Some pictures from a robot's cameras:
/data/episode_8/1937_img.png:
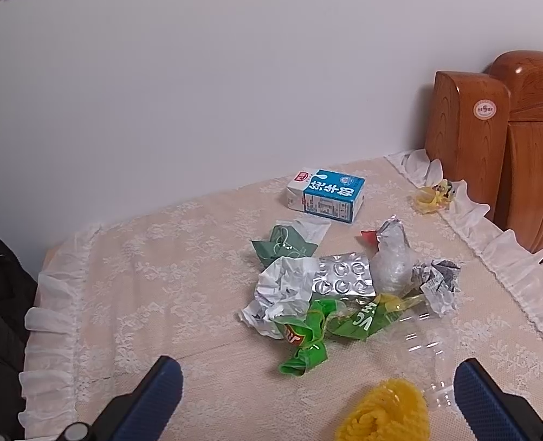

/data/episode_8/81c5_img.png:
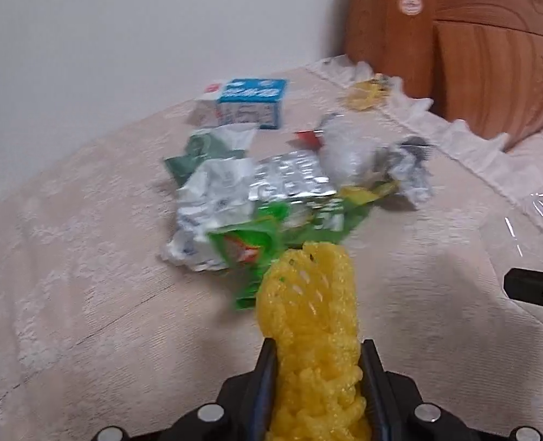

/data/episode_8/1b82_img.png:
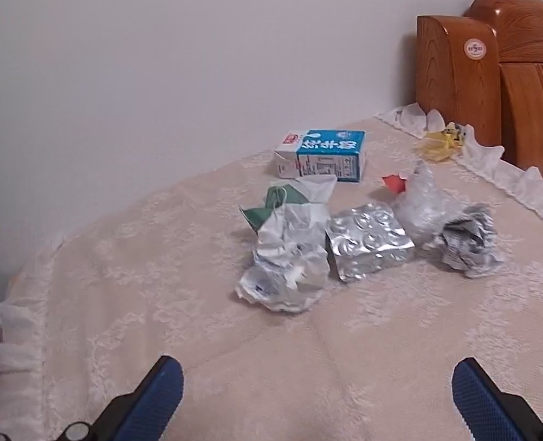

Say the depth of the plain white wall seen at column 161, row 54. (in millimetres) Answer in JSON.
{"answer_mm": 384}
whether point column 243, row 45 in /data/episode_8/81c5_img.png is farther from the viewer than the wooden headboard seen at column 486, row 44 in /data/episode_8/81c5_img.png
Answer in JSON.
{"answer": false}
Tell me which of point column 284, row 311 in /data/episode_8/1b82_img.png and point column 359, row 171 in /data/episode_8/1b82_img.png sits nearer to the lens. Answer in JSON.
{"answer": "point column 284, row 311 in /data/episode_8/1b82_img.png"}
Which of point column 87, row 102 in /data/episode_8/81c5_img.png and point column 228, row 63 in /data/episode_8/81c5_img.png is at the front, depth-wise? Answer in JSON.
{"answer": "point column 87, row 102 in /data/episode_8/81c5_img.png"}
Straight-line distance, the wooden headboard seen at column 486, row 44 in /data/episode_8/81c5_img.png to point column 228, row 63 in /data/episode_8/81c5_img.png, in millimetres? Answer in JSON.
{"answer_mm": 554}
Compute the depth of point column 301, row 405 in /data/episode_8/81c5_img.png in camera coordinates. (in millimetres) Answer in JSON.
{"answer_mm": 85}
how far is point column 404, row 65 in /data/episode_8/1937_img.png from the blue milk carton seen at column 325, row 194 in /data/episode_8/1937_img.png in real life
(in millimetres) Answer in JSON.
{"answer_mm": 289}
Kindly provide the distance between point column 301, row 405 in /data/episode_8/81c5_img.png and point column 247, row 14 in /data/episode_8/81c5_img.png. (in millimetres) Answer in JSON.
{"answer_mm": 510}
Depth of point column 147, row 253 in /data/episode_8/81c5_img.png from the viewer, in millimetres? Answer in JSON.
{"answer_mm": 282}
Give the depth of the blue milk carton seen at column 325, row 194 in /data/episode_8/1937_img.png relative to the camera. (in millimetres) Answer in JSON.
{"answer_mm": 471}
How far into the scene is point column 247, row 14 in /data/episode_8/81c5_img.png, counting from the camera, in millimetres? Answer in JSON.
{"answer_mm": 435}
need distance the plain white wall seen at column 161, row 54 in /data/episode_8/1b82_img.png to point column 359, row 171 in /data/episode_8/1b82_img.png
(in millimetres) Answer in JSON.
{"answer_mm": 298}
